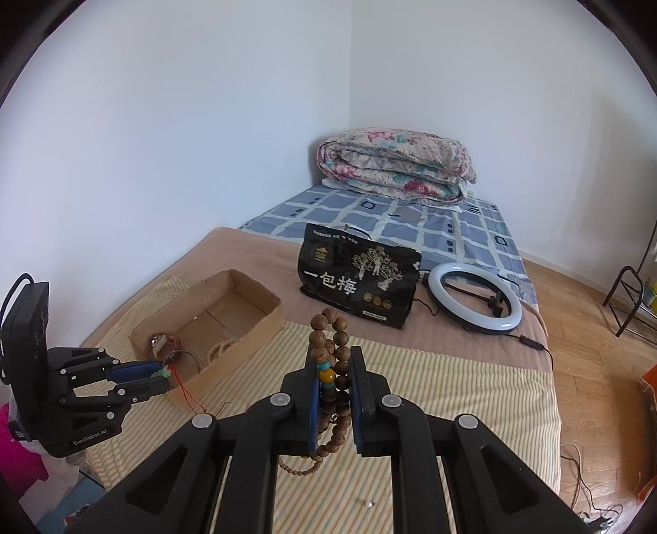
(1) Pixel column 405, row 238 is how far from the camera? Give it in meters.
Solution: 0.806
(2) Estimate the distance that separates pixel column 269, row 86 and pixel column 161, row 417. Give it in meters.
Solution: 1.038
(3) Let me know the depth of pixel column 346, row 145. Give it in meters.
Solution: 1.030
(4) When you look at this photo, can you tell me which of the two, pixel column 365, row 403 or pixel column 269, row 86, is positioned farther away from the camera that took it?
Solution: pixel column 269, row 86
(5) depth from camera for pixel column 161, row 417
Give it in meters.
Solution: 0.295
